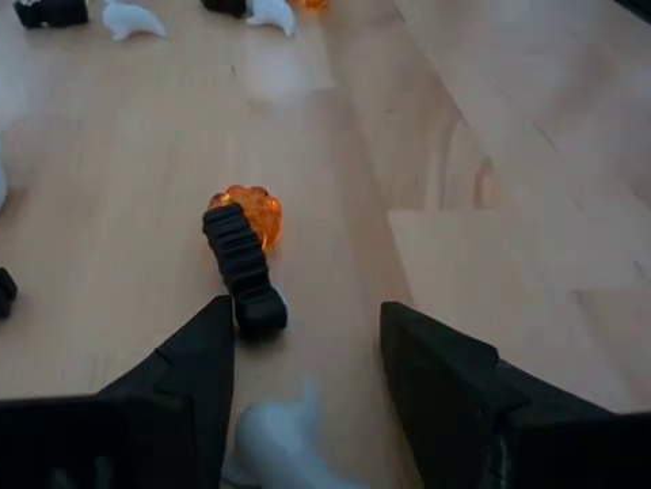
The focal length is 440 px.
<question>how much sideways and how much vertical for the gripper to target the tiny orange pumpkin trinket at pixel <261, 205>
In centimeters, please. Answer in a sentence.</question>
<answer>The end effector points straight at the tiny orange pumpkin trinket at pixel <261, 205> after shifting 1.7 cm to the left and 2.6 cm up.</answer>
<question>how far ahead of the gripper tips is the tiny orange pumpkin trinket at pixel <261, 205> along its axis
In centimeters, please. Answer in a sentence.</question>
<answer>Along where the gripper points, the separation between its tips and the tiny orange pumpkin trinket at pixel <261, 205> is 1.9 cm.</answer>
